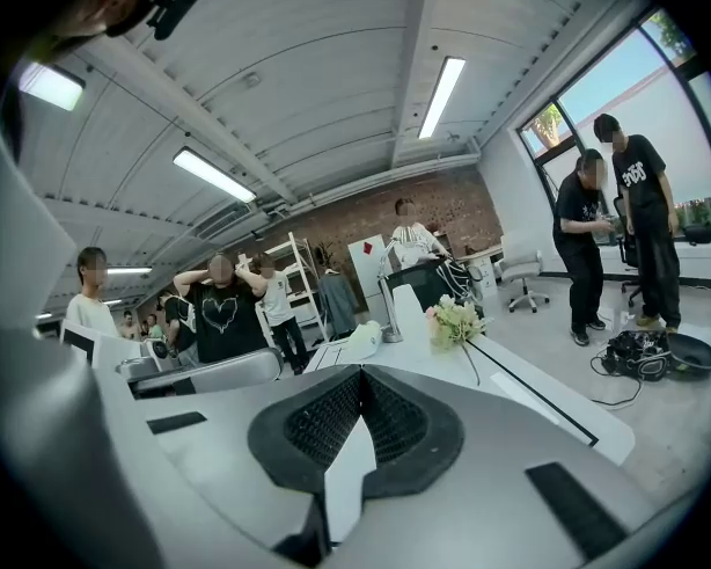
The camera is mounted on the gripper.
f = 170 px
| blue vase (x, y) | Can't see any blue vase. |
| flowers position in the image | x=456, y=323 |
